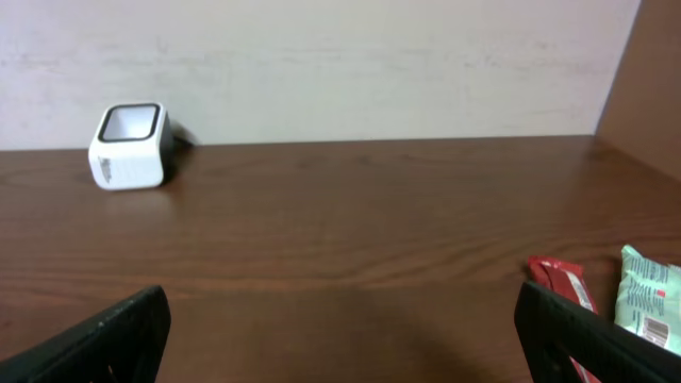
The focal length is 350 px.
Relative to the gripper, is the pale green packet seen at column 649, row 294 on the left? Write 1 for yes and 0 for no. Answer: 0
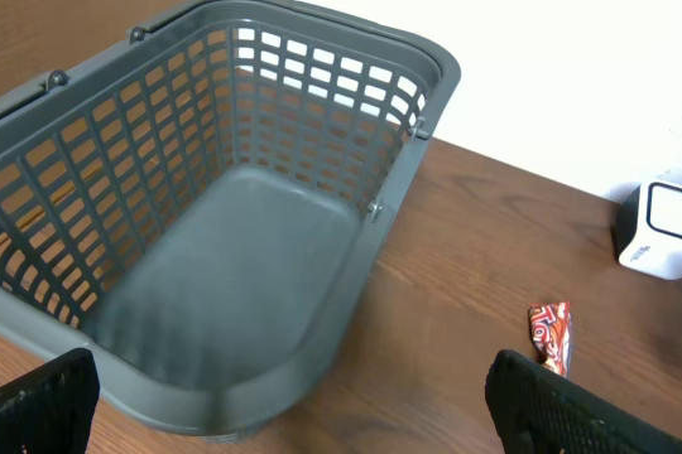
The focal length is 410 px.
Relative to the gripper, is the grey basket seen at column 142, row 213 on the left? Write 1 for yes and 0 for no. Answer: 1
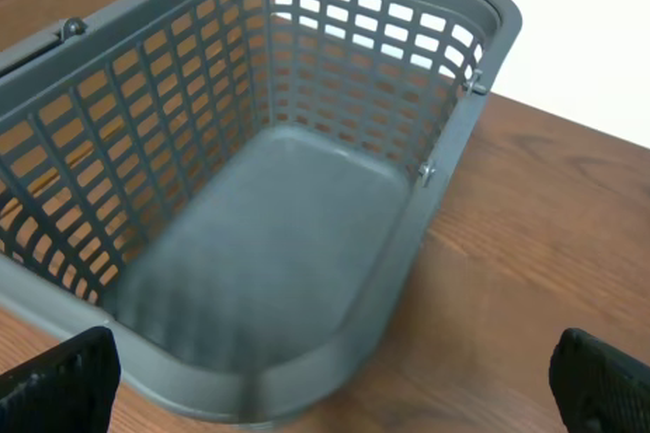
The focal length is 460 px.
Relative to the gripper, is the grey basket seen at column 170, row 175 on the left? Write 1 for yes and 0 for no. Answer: 1
